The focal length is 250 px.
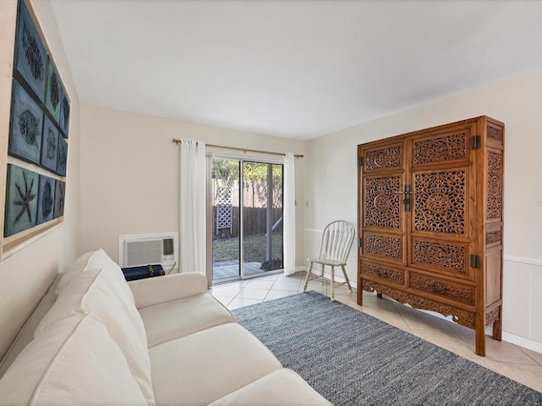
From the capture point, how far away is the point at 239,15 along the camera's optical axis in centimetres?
157

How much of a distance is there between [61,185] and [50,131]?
525 millimetres

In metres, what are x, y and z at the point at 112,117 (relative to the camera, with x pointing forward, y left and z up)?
(3.14, 1.98, 1.07)

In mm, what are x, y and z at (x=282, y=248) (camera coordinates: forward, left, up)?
(4818, -222, -856)

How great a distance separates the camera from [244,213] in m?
4.35

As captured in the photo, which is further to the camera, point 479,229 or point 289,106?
point 289,106

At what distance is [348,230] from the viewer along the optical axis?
3916mm

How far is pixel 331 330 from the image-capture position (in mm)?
2583

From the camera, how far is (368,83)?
2.50m

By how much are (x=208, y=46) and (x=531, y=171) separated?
294 centimetres

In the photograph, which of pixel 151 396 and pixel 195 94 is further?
pixel 195 94

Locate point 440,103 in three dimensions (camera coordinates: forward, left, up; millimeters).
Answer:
(2913, -1909, 1126)

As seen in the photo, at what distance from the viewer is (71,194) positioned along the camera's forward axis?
7.49 feet

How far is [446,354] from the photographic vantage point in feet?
7.18

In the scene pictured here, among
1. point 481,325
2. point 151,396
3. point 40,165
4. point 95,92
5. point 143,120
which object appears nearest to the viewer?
point 151,396

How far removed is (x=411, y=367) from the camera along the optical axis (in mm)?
2007

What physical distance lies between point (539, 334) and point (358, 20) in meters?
2.96

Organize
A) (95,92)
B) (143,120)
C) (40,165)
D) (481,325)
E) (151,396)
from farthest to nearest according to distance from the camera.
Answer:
(143,120), (95,92), (481,325), (40,165), (151,396)

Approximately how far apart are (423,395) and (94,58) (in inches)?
137

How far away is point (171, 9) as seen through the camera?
152 centimetres

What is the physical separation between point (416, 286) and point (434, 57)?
2.09 metres

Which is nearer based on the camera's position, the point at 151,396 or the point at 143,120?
the point at 151,396

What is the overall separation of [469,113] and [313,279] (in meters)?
2.90
